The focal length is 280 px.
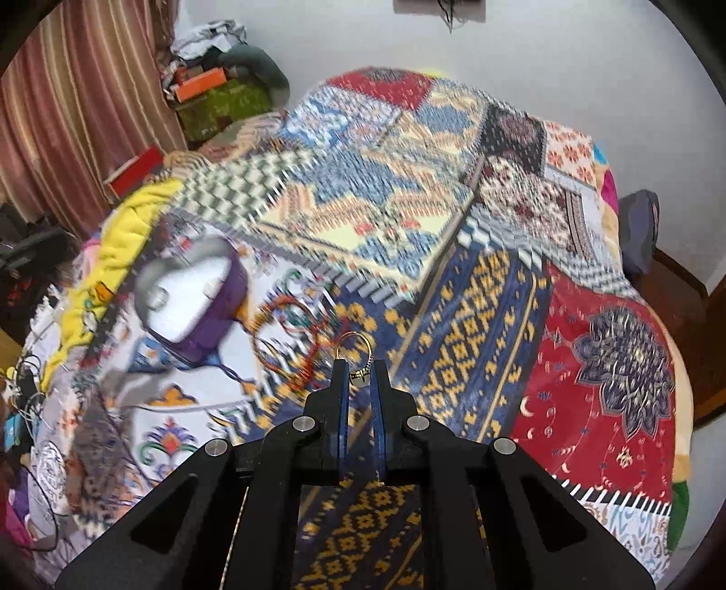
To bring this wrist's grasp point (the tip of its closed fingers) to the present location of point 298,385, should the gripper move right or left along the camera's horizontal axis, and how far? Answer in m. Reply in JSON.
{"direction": "left", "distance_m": 0.038}

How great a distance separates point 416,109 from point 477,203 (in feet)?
1.141

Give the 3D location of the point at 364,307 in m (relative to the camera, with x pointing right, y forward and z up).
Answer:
(0.007, 0.195, -0.005)

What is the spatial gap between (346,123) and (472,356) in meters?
0.530

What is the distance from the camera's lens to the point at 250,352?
7.49 inches

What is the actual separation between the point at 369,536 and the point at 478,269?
0.189 metres

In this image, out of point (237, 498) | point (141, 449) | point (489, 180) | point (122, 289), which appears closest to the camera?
point (237, 498)

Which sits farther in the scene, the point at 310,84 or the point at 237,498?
the point at 310,84

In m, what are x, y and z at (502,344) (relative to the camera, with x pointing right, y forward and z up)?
(0.100, 0.169, -0.030)

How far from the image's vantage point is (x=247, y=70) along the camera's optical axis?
109.1 cm

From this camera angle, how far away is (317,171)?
0.900 ft

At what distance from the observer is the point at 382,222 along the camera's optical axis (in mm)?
224

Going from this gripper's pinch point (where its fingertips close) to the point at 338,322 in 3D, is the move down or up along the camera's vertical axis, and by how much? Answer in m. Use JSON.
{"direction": "up", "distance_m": 0.021}

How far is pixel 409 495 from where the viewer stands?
133 mm

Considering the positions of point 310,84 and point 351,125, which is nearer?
point 351,125

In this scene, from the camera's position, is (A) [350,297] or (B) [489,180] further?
(B) [489,180]

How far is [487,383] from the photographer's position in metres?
0.164

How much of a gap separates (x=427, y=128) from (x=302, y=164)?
0.334 m

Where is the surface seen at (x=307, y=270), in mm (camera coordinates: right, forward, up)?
(-36, 218, 24)

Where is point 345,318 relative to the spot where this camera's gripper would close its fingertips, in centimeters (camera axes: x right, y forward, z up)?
(-0.7, 6.9, 2.3)

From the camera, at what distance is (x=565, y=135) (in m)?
0.418

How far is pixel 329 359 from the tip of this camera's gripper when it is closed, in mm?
63

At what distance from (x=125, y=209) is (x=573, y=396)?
71.6 centimetres

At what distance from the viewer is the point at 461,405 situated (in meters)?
0.162

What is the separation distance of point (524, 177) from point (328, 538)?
0.559m

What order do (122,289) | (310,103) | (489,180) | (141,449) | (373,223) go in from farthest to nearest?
(310,103)
(489,180)
(122,289)
(373,223)
(141,449)

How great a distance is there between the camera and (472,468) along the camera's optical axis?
6.2 centimetres
